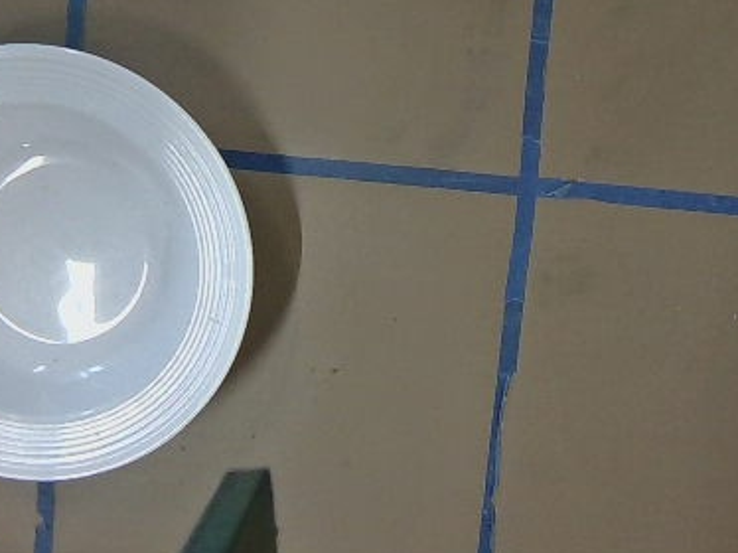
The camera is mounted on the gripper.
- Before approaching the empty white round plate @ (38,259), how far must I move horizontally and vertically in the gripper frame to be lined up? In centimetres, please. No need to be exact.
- 25 centimetres left, 4 centimetres down
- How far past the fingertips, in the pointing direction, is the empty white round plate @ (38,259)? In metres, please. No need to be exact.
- 0.33 metres
